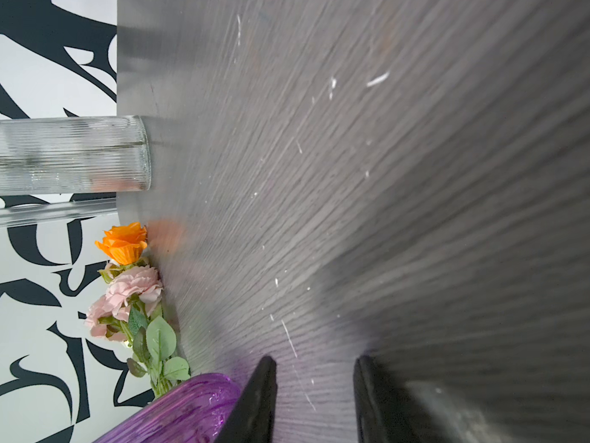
lateral and vertical TCP move to the purple vase (mm): 83 to the left and 93 down
depth to the purple vase (mm): 164
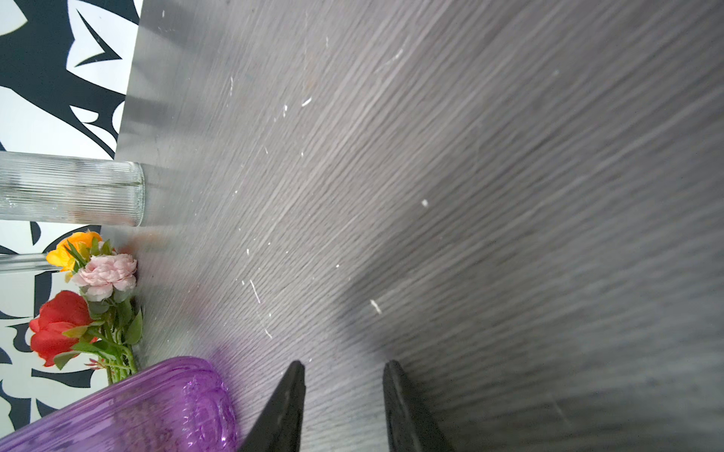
lateral and vertical TCP move to the purple vase (mm): 116 to the left and 85 down
depth to the purple vase (mm): 163
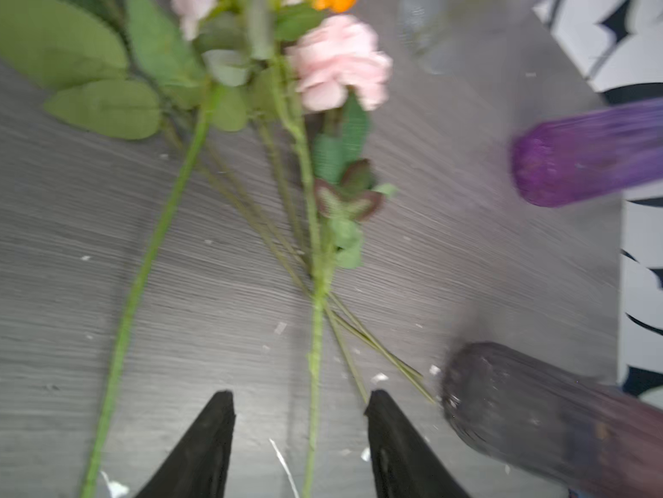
lateral and vertical TCP move to the purple vase (mm): 335 to the right and 27 up
depth to the green leaf near (112, 107) (mm): 166
